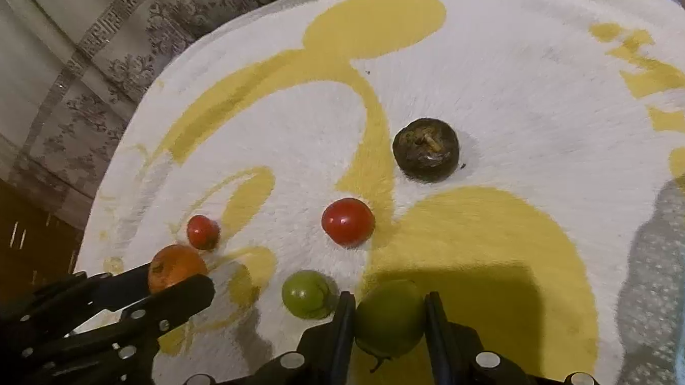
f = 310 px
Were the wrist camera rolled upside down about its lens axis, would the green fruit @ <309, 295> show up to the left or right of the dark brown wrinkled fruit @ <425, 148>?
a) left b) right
b) right
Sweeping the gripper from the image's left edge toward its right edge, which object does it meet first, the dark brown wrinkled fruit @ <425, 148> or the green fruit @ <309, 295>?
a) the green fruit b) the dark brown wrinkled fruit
a) the green fruit
